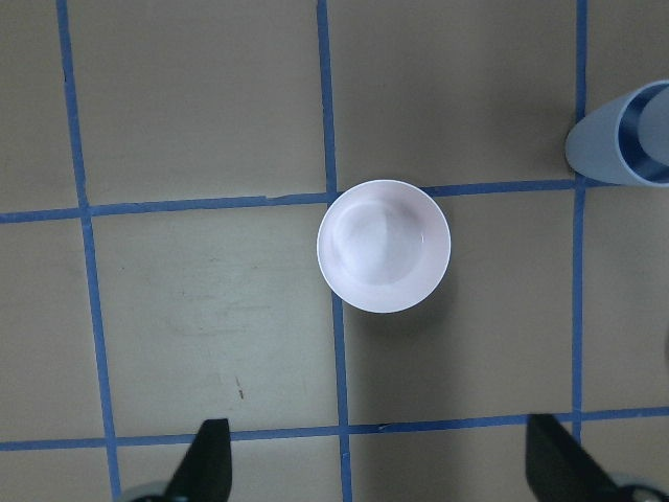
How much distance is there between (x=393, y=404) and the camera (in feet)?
1.625

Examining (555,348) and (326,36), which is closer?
(326,36)

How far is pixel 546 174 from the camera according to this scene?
46.7 cm

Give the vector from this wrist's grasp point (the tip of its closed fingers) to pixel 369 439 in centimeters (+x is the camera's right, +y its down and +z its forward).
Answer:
(2.1, 13.5, 34.0)

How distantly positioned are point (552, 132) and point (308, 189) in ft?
0.784

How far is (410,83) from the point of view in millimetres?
455

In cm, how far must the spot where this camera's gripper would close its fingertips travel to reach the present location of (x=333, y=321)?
32.4

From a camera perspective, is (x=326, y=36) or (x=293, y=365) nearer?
(x=326, y=36)

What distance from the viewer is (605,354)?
491 mm

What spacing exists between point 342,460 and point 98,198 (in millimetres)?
358

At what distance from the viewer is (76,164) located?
18.20 inches

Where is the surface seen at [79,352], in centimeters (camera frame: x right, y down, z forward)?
(-25.8, 10.0, 48.6)

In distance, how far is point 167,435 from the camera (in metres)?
0.498

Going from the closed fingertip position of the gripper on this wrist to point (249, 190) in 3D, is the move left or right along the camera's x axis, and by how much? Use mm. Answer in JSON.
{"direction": "left", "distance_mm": 97}

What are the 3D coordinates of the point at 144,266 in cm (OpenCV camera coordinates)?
(-18.9, 1.3, 47.5)

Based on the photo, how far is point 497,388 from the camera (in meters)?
0.494

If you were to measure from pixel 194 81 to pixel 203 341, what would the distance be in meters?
0.251

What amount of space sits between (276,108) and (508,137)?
22.2cm

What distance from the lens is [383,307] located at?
1.453 ft

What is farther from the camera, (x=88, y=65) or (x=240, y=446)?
(x=240, y=446)

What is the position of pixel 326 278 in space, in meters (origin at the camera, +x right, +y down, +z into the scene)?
(-0.009, 0.023, 0.434)

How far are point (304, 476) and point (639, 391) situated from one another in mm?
355

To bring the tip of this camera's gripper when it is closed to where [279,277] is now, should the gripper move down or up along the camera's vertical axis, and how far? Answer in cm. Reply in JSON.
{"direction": "up", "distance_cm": 3.3}

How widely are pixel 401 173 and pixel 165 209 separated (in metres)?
0.231

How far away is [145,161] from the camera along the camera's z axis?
462mm
